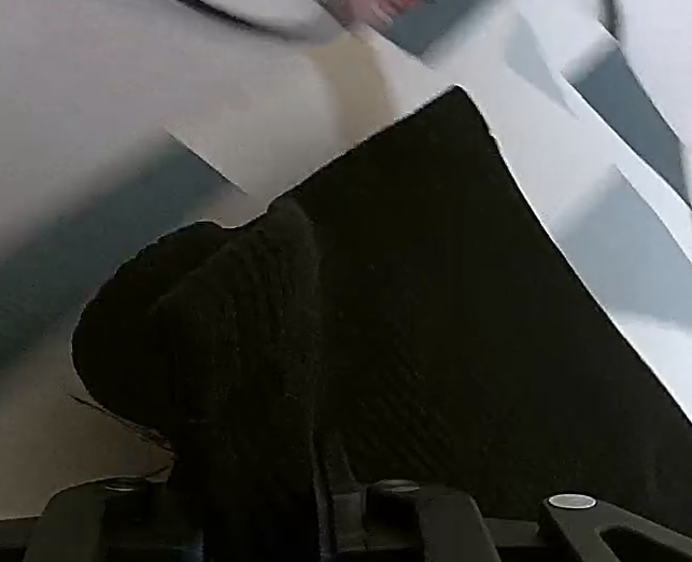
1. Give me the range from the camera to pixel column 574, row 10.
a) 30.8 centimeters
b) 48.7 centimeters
b
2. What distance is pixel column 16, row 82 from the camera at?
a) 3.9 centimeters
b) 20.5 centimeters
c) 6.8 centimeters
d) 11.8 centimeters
b
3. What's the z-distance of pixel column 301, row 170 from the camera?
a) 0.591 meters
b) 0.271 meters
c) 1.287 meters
b
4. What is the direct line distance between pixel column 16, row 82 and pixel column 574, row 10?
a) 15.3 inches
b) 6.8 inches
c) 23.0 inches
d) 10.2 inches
a
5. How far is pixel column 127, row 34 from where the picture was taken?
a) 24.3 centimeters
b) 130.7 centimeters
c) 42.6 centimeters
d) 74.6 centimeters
a
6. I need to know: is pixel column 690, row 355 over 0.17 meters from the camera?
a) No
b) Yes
b
